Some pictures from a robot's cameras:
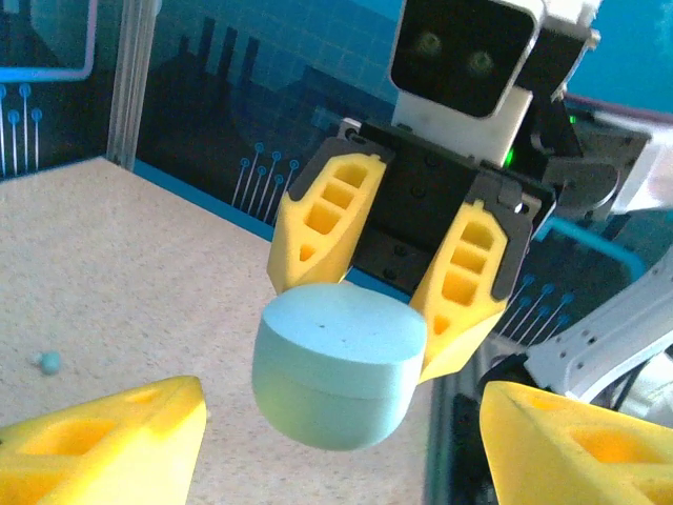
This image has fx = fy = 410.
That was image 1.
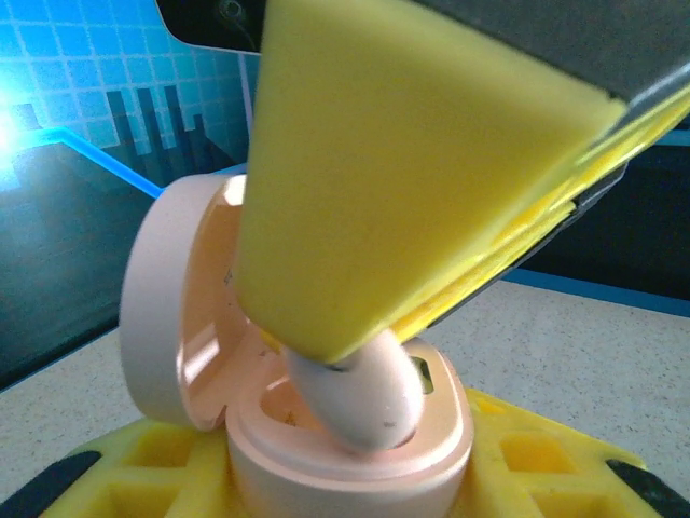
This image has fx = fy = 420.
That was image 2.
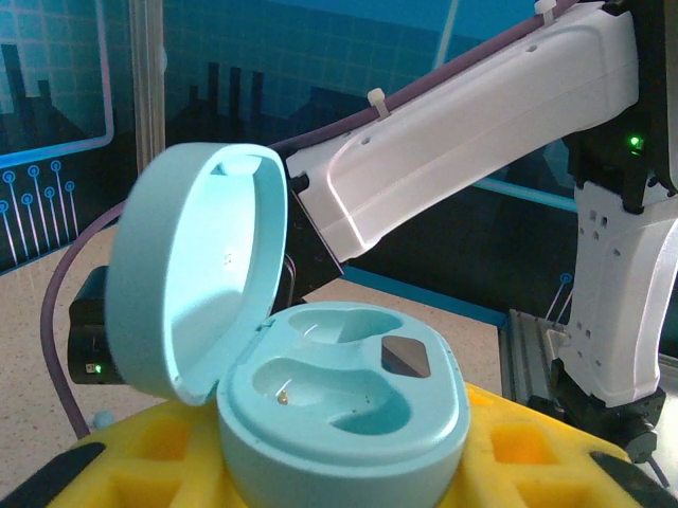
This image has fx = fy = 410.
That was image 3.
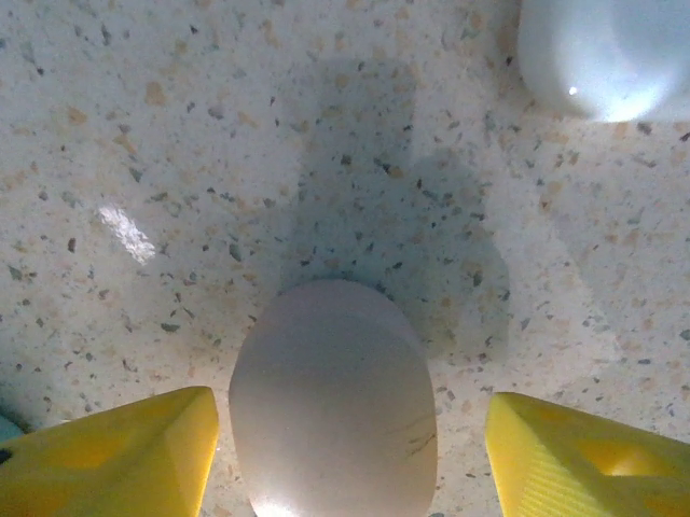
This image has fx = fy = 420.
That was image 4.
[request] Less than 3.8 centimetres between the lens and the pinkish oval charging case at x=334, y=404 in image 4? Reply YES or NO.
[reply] NO
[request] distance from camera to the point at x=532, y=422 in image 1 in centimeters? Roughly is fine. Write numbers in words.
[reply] Seven centimetres
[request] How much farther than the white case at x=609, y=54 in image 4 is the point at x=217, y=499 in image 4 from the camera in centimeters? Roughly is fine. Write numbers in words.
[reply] Five centimetres
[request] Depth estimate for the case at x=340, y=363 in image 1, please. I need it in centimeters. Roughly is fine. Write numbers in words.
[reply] Eight centimetres
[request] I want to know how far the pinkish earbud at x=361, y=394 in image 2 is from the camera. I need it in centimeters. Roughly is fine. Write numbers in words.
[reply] Five centimetres
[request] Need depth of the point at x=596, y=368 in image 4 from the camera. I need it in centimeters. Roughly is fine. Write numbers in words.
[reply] Ten centimetres
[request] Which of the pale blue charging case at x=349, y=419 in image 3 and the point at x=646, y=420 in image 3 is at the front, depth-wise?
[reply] The pale blue charging case at x=349, y=419 in image 3
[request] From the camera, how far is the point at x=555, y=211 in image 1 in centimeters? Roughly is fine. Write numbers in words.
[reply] Twenty-four centimetres
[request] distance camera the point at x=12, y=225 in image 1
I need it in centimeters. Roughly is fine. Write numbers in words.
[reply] Fifty-four centimetres
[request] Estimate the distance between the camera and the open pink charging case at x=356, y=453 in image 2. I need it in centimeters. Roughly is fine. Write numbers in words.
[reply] Five centimetres
